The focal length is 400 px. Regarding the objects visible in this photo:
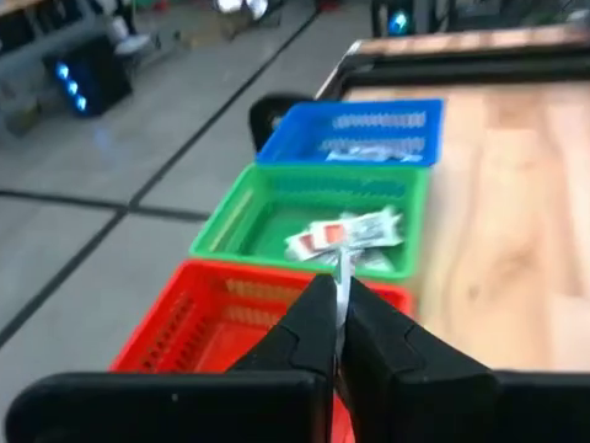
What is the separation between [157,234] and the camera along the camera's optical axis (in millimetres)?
1834

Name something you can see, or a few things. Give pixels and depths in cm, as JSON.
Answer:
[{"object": "green bin", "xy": [315, 215], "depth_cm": 35.3}, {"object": "thin white packet", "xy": [341, 286], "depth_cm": 9.8}]

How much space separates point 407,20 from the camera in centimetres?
196.6

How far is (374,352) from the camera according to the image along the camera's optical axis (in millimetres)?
68

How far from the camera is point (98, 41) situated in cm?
308.8

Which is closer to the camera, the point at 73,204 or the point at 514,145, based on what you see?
the point at 514,145

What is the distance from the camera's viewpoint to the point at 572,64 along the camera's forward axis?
0.45 metres

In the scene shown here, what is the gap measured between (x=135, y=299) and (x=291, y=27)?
3114 mm

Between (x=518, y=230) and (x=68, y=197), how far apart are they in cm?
247.4

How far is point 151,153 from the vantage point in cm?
248.1

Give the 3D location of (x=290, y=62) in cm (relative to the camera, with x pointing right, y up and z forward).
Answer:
(-3.4, 125.0, 313.5)

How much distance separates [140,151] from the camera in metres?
2.53

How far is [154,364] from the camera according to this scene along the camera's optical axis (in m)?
0.24

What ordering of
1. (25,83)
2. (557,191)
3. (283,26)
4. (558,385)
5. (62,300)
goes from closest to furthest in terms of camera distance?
1. (558,385)
2. (557,191)
3. (62,300)
4. (25,83)
5. (283,26)

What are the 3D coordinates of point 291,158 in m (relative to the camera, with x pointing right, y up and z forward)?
(-0.003, 0.063, 0.399)

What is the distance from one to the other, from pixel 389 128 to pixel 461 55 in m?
0.22

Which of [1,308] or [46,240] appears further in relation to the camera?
[46,240]

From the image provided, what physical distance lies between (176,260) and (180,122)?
138.2cm
